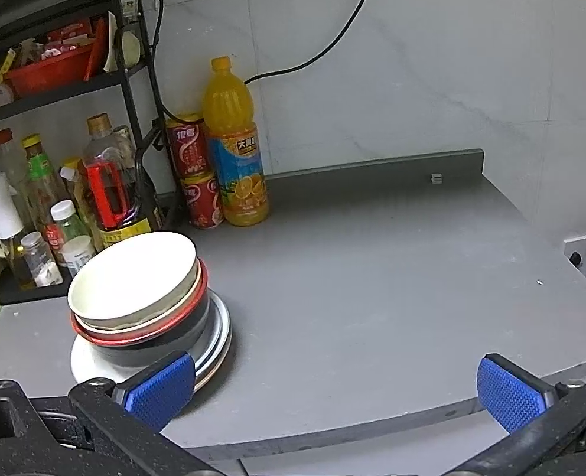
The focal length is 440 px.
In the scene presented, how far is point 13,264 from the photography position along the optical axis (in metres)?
0.619

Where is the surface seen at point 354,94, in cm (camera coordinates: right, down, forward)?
(10.3, -24.9, 72.2)

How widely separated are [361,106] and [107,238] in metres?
0.472

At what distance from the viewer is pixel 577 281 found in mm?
501

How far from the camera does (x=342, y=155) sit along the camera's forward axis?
0.779 meters

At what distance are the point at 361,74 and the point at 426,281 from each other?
0.376 meters

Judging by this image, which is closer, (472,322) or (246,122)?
(472,322)

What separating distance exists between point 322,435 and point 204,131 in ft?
1.654

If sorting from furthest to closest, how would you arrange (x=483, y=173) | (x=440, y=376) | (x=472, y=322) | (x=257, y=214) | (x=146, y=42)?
(x=483, y=173) > (x=257, y=214) > (x=146, y=42) > (x=472, y=322) > (x=440, y=376)

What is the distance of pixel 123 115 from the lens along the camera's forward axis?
694mm

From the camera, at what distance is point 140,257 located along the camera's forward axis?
0.485 metres

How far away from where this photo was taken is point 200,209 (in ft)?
2.391

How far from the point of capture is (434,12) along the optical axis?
648 mm

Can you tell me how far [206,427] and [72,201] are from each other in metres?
0.401

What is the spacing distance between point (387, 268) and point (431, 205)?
0.190 metres

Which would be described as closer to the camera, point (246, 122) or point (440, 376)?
point (440, 376)

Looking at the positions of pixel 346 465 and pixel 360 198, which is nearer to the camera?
pixel 346 465

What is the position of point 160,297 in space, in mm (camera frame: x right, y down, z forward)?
(-122, 54, 386)

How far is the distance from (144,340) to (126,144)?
310 millimetres

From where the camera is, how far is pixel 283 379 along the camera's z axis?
45.2 cm

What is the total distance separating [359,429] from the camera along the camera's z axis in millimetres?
394

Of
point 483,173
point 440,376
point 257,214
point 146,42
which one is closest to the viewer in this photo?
point 440,376

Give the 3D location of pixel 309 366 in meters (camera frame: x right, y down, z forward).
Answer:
(0.017, 0.140, 0.462)
